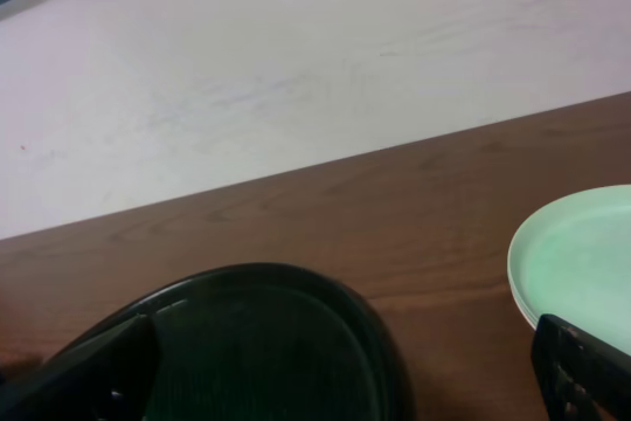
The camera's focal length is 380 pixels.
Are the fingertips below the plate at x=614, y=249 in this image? yes
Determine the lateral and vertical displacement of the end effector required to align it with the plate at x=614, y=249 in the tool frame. right 21.2 cm and down 7.8 cm
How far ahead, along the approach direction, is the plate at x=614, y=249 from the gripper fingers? roughly 18.1 cm
